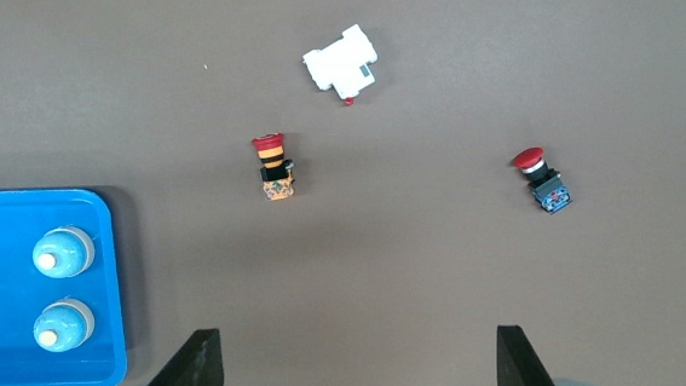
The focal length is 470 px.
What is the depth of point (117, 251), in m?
0.60
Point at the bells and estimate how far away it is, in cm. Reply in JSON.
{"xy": [64, 254], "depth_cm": 56.3}
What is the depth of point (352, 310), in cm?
61.2
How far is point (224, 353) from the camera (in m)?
0.62
